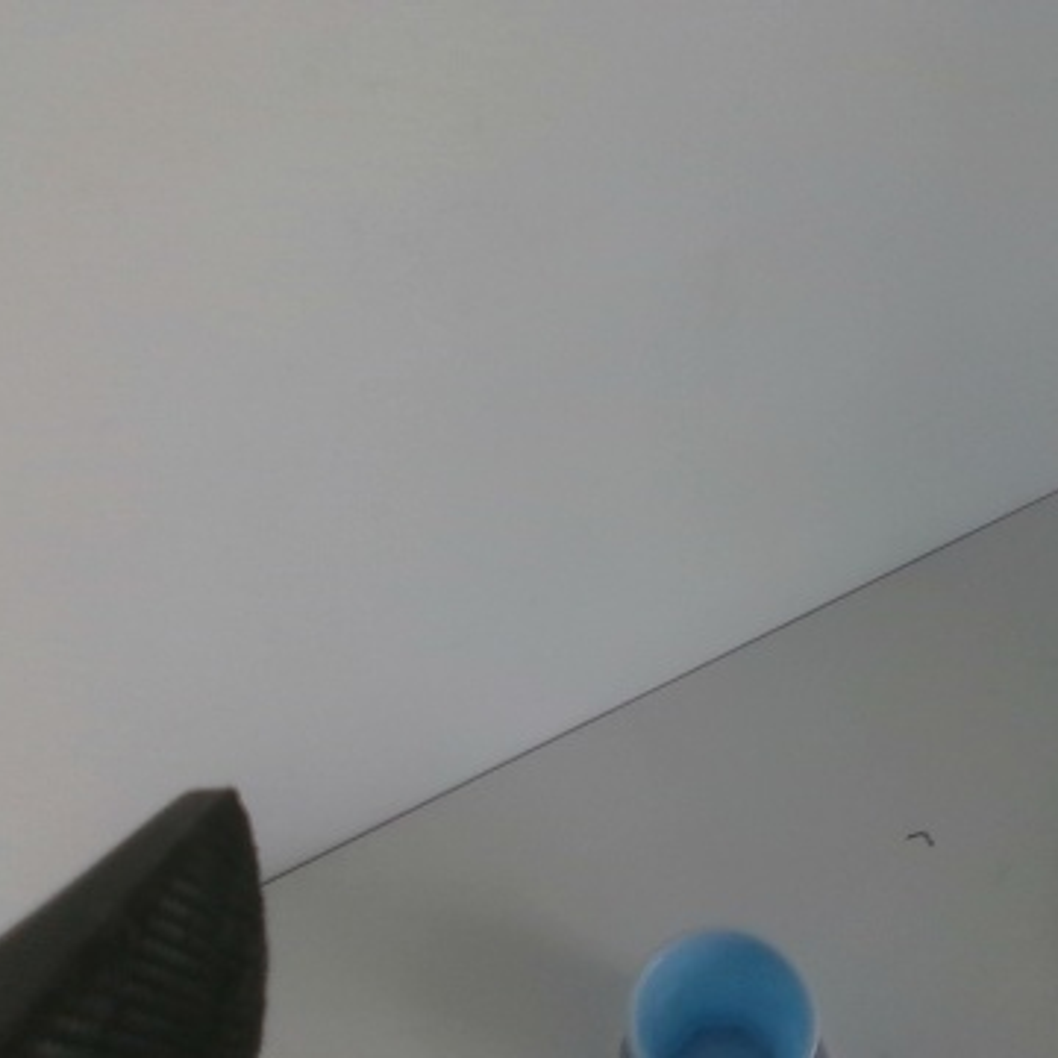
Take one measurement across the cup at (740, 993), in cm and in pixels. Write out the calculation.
True span ~ 6.6 cm
Edge pixels: (633, 993), (806, 993)
Span in the image = 806 - 633 = 173 px
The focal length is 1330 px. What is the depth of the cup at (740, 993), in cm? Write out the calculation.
Depth = focal length * true span / span in the image = 1330 * 6.6 / 173 = 50.7 cm
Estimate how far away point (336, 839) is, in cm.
63.8
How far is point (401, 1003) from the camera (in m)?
0.596
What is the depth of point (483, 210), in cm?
42.4
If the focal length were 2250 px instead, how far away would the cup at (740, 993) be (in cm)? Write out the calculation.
Depth = focal length * true span / span in the image = 2250 * 6.6 / 173 = 85.8 cm
